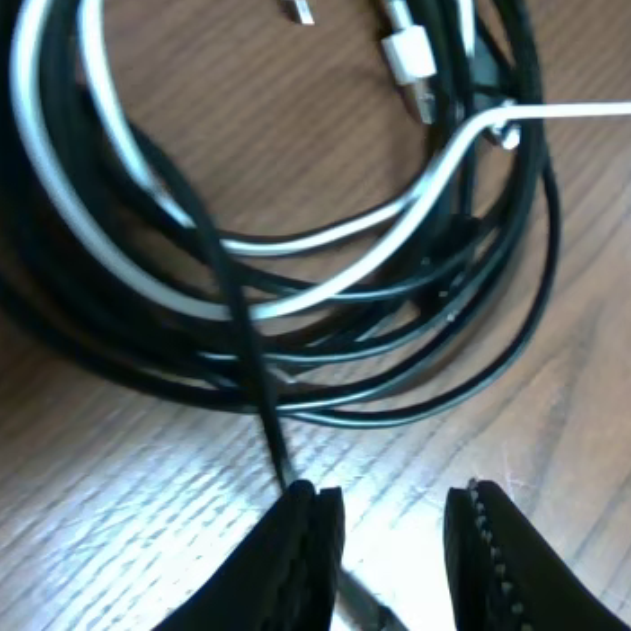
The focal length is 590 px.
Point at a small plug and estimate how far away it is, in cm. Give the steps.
Pixel: (405, 45)
Opposite edges: (387, 60), (429, 45)
Apparent size = √((429 - 387)² + (60 - 45)²) = 45 px
Real size ≈ 1.3 cm
Depth = focal length × real size / apparent size = 590 × 1.3 / 45 = 17.0 cm
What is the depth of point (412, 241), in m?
0.164
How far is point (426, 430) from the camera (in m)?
0.174
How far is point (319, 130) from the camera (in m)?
0.156
